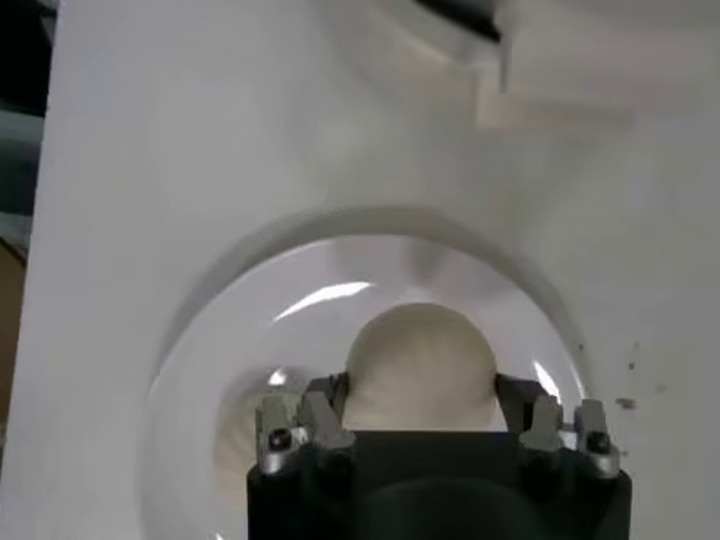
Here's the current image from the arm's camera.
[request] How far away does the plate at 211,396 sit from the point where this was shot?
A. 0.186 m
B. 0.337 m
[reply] B.
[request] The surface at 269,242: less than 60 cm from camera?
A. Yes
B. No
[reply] A.
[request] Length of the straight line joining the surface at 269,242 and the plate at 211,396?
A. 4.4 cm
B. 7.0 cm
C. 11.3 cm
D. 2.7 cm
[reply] C.
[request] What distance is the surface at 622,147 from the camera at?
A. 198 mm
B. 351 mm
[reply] B.
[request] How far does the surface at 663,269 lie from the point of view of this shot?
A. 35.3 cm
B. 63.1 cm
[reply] A.
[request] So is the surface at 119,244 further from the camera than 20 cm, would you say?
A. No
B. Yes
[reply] B.
